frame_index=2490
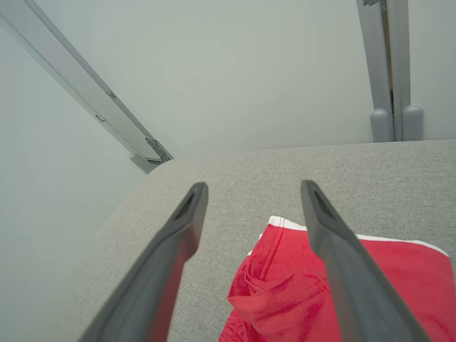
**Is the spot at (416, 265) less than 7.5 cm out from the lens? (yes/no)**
No.

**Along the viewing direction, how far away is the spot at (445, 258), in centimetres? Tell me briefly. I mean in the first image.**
Around 16.6 cm.

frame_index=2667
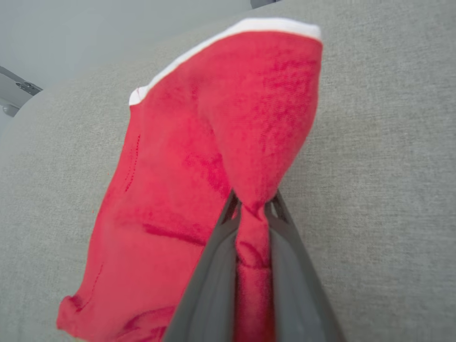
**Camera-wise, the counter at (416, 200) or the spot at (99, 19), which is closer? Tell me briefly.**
The counter at (416, 200), it seems.

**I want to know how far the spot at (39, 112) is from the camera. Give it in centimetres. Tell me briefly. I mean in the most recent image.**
Somewhere near 42.7 cm.

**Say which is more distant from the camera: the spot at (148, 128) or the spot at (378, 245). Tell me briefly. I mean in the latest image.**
Looks like the spot at (148, 128).

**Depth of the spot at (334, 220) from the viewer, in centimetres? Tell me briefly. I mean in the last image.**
About 13.8 cm from the camera.

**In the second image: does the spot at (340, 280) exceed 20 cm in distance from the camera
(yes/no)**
No.

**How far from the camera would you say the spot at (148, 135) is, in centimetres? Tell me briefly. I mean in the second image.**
14.7 cm, roughly.

